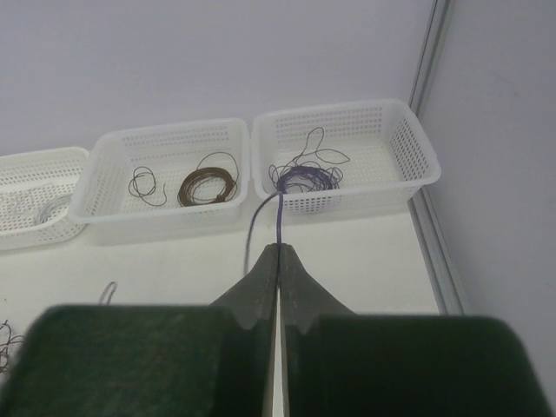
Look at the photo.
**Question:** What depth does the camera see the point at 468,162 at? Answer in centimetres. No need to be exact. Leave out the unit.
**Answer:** 61

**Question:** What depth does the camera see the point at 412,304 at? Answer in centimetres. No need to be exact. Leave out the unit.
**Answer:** 59

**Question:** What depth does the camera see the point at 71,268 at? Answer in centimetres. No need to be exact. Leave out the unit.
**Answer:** 68

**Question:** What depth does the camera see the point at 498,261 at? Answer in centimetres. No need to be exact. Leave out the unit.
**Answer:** 53

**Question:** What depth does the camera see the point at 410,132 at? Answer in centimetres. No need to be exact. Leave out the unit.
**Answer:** 74

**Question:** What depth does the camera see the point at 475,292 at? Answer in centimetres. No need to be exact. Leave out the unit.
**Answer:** 60

